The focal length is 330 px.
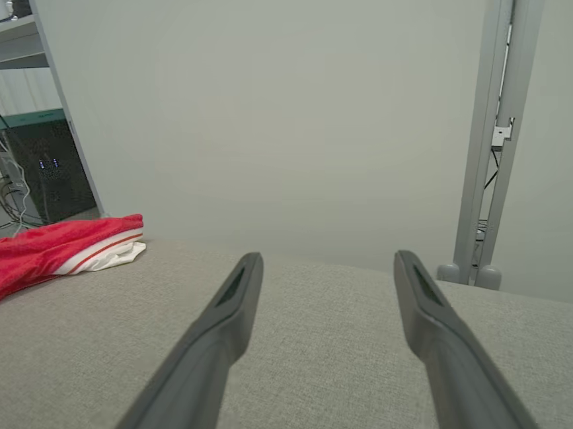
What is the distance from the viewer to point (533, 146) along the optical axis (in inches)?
17.78

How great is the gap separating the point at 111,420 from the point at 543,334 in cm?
32.3

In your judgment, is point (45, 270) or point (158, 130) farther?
point (158, 130)

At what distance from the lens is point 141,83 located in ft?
2.512

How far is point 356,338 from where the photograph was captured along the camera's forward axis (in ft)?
0.849

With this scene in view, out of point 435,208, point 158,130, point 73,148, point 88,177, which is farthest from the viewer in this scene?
point 73,148

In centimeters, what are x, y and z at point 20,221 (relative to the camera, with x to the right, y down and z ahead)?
(-115.8, 3.0, 152.8)

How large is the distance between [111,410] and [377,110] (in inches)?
20.14

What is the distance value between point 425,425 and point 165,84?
2.510 feet

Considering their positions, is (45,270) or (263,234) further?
(263,234)

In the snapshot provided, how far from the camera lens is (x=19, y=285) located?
0.386 meters

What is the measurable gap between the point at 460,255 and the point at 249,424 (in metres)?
0.504

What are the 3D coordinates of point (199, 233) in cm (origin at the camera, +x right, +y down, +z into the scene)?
(-22.1, 4.9, 87.1)

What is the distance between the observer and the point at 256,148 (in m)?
0.689

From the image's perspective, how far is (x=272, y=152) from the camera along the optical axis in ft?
2.206

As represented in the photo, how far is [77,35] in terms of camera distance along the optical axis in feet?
2.609

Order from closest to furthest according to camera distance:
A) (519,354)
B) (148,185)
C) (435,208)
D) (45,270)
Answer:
(519,354)
(45,270)
(435,208)
(148,185)

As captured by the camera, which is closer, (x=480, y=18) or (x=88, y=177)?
(x=480, y=18)

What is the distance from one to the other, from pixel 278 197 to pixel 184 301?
404mm

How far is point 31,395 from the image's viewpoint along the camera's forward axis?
242 millimetres

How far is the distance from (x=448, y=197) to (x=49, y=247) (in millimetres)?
573

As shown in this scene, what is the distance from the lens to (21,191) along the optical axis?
1.435 metres

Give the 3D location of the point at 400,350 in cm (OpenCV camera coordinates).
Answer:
(8.6, 10.3, 24.3)
